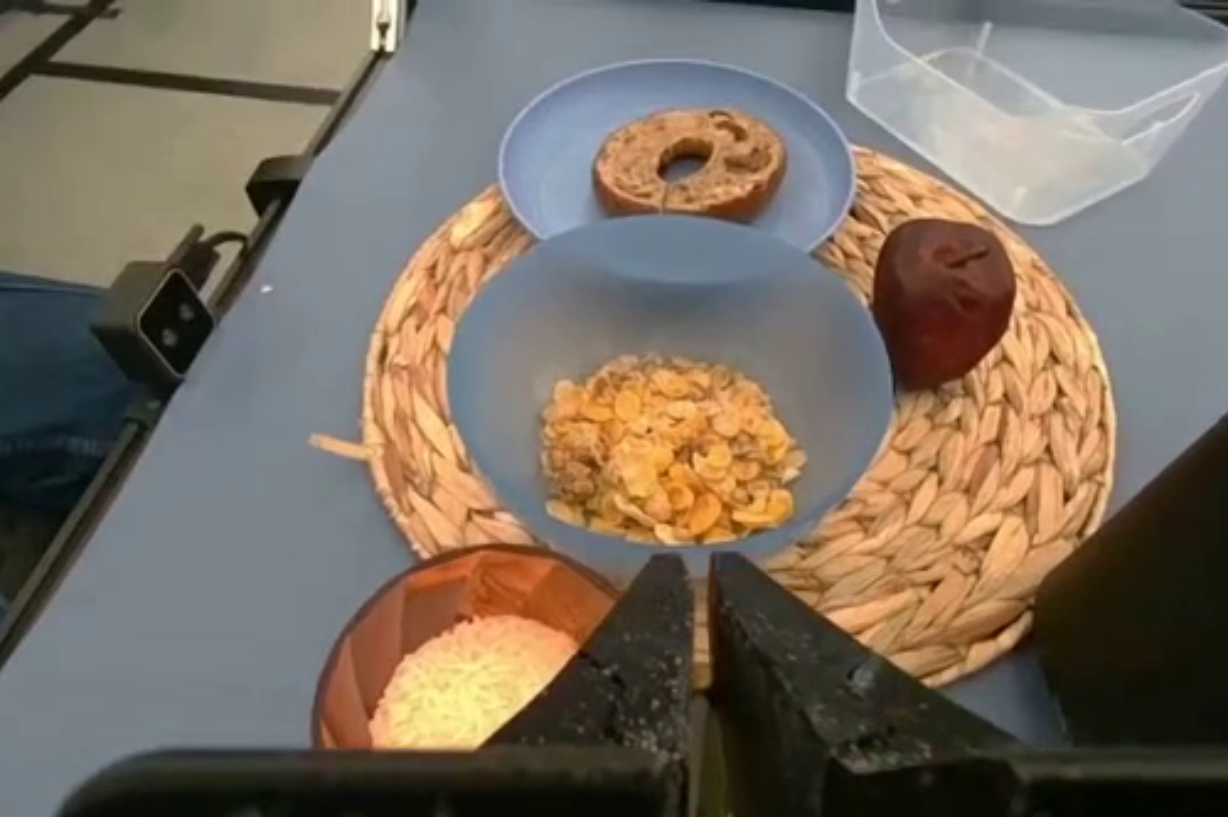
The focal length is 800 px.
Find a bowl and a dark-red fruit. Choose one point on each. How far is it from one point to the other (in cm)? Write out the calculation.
Bowl: pixel (650, 284), depth ≈ 37.8 cm
Dark-red fruit: pixel (941, 274), depth ≈ 33.1 cm
Gap across the image ≈ 11.9 cm
Depth gap = 37.8 - 33.1 = 4.7 cm
Straight-line distance = √(gap across the image² + depth gap²) = √(11.9² + 4.7²) = 12.8 cm
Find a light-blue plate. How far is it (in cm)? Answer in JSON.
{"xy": [618, 94], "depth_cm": 48.2}
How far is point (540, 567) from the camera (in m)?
0.23
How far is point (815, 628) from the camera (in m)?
0.08
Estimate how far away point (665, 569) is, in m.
0.10
